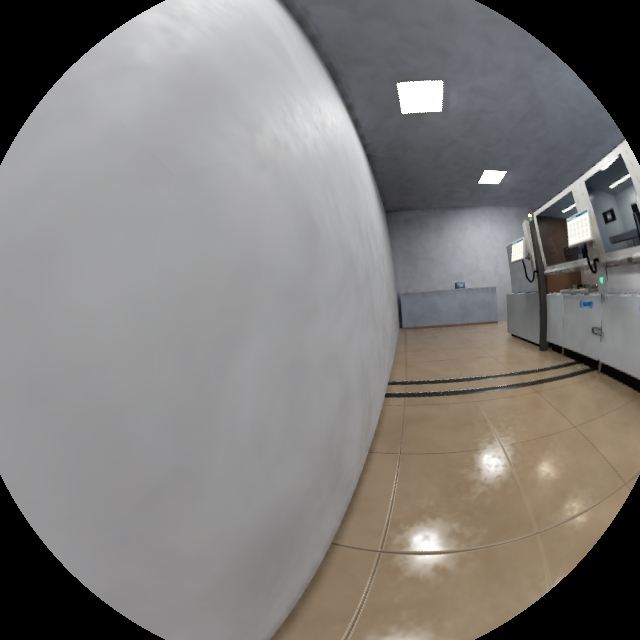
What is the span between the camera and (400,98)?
4.925 ft

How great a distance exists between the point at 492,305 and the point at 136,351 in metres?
6.427

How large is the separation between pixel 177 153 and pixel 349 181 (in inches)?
43.24

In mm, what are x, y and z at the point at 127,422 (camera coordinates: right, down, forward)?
(-159, 84, 111)

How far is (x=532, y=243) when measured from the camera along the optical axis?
67.68 inches

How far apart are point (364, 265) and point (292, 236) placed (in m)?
0.790

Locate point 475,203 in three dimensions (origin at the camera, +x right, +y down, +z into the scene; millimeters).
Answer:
(4395, -3293, 4293)

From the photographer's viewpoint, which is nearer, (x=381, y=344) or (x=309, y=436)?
(x=309, y=436)

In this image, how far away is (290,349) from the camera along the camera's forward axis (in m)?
0.369

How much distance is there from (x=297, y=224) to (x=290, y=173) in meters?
0.129

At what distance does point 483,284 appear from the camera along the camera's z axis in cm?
469.2

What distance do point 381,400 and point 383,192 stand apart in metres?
4.688

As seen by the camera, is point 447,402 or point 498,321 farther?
point 498,321

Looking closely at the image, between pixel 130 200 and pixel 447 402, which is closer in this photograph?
pixel 130 200

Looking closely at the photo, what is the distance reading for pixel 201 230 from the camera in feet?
0.660

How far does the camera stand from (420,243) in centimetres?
529.2

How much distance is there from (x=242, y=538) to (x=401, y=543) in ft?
2.107

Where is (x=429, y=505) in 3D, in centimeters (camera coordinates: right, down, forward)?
(44.1, 74.7, 55.0)

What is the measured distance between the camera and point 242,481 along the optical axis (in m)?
0.217

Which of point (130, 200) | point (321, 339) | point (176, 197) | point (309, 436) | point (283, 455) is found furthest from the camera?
point (321, 339)

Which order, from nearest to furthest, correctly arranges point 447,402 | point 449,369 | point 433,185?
point 447,402 < point 449,369 < point 433,185

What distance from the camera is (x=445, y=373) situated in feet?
6.458

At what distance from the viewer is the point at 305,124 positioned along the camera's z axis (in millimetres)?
494
